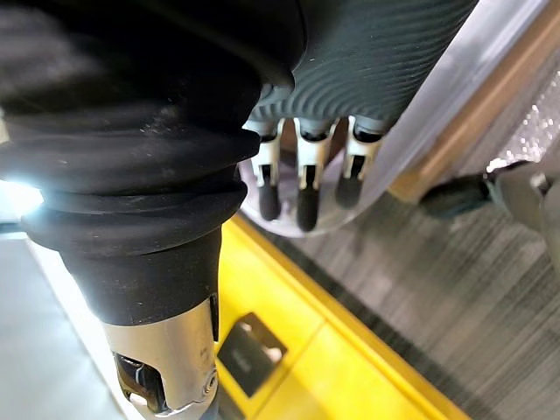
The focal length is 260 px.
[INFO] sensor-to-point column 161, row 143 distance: 0.043 metres.
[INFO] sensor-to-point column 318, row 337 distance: 0.477 metres.
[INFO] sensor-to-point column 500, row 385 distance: 0.489 metres.
